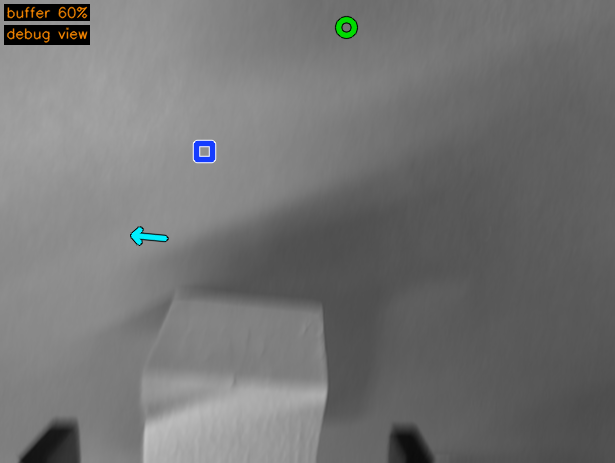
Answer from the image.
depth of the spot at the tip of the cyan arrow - 21 cm
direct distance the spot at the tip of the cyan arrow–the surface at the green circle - 11 cm
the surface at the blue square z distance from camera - 20 cm
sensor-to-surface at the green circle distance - 19 cm
